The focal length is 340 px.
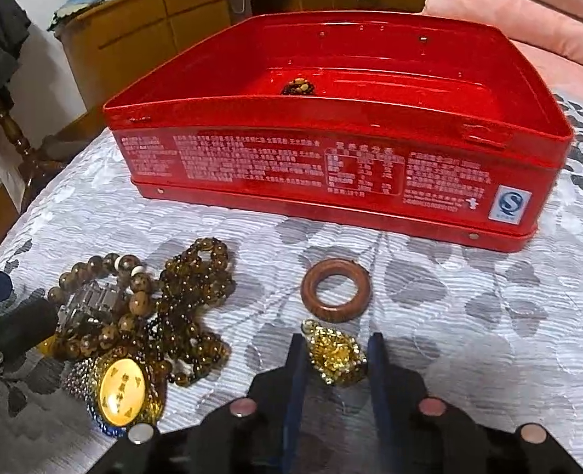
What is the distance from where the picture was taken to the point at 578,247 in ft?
0.44

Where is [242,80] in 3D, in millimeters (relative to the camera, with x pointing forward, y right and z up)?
(309, -52, 156)

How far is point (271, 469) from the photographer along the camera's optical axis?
0.06 metres

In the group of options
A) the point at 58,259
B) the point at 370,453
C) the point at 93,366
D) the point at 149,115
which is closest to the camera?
the point at 370,453

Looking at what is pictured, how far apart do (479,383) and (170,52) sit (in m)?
1.72

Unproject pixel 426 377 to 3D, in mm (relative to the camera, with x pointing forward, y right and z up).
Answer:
(109, 49, -52)

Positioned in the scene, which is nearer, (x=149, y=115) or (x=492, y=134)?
(x=492, y=134)

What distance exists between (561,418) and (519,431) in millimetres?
65

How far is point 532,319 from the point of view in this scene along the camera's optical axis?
0.375ft

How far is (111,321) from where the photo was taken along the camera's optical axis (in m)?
0.13

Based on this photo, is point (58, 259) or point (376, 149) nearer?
point (376, 149)

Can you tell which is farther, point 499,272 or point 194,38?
point 194,38

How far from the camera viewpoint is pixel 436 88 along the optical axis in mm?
274

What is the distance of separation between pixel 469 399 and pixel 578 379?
0.05 meters

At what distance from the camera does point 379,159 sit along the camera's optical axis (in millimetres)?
133

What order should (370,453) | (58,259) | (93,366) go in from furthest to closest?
(58,259) → (93,366) → (370,453)

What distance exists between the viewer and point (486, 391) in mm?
100

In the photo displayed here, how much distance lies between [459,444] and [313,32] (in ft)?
1.16

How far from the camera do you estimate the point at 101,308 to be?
13.1 cm

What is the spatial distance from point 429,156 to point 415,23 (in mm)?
226

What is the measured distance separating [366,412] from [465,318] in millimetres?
57

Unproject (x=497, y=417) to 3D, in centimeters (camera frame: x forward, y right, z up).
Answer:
(9.2, 7.3, -6.5)

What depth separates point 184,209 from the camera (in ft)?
0.65
